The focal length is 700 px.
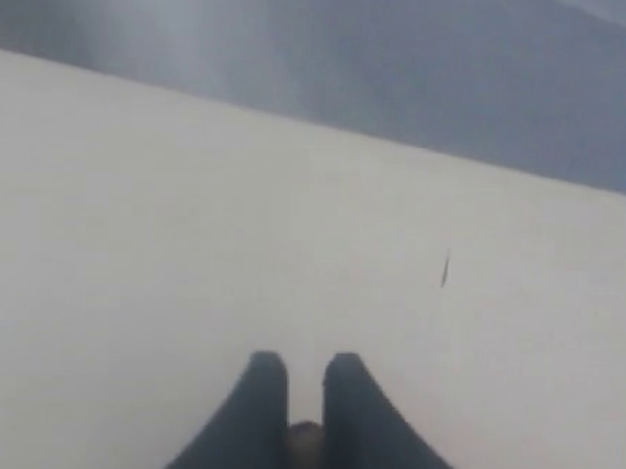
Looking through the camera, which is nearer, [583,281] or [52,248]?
[52,248]

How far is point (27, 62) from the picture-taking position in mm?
332

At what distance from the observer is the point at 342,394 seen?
99mm

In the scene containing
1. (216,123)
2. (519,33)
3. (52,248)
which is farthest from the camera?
(519,33)

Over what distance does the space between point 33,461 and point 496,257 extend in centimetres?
22.6

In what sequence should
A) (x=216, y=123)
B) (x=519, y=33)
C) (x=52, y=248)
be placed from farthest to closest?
(x=519, y=33)
(x=216, y=123)
(x=52, y=248)

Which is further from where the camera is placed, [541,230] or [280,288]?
[541,230]

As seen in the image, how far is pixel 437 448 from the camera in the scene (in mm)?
294

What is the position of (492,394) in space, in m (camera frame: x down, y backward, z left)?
(0.071, -0.314, -0.080)

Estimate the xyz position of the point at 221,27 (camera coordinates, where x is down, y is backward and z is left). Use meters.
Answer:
(-0.205, -0.696, 0.090)

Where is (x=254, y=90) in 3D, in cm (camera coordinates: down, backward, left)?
(-15.8, -76.7, 6.4)

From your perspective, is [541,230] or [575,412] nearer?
[575,412]

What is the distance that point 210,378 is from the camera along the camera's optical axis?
283 mm

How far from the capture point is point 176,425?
0.889 feet

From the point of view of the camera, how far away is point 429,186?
0.361 meters

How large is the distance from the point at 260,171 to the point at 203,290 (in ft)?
0.226

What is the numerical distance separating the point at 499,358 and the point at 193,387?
140mm

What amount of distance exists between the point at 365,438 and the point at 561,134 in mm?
750

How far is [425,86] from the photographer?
2.428 ft

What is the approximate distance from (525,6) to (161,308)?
50.2 centimetres

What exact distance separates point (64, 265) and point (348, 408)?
0.731ft

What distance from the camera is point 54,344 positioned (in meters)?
0.274

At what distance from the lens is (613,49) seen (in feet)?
2.216
